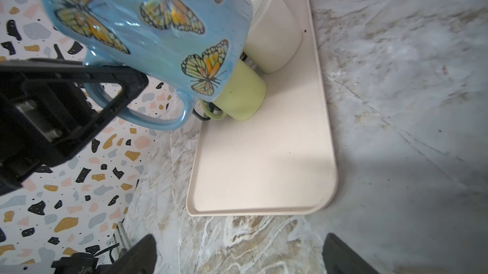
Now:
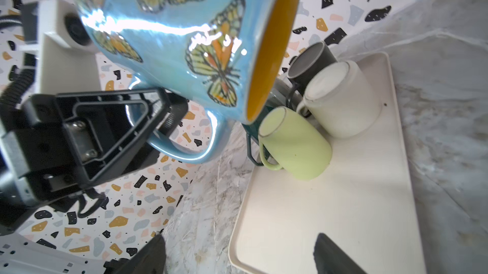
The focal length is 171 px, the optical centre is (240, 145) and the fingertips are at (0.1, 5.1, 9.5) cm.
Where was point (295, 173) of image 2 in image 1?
[238, 116]
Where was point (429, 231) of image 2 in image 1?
[337, 122]
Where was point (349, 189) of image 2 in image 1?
[281, 113]
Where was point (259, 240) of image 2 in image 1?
[213, 185]
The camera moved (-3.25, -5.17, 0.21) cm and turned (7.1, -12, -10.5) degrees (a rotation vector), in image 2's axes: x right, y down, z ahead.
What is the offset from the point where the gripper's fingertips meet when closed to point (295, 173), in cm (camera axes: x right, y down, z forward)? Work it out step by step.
Match in image 1: (238, 116)
Lens distortion: small, but non-square pixels can throw off triangulation
Depth ≈ 28.5 cm
Right of the camera ≈ 9.3 cm
Down from the camera ≈ 4.4 cm
From the fingertips = (right, down, depth) - fingertips = (9.3, 4.4, 28.5) - (0.1, 5.1, 9.5) = (9.2, -0.7, 19.0) cm
Between the fingers? no
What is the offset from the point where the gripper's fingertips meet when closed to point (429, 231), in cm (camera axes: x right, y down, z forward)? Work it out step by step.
Match in image 1: (337, 122)
Lens distortion: small, but non-square pixels can throw off triangulation
Depth ≈ 15.6 cm
Right of the camera ≈ 17.3 cm
Down from the camera ≈ 7.3 cm
From the fingertips = (right, down, depth) - fingertips = (17.3, 7.3, 15.6) - (0.1, 5.1, 9.5) = (17.2, 2.2, 6.1) cm
Between the fingers? no
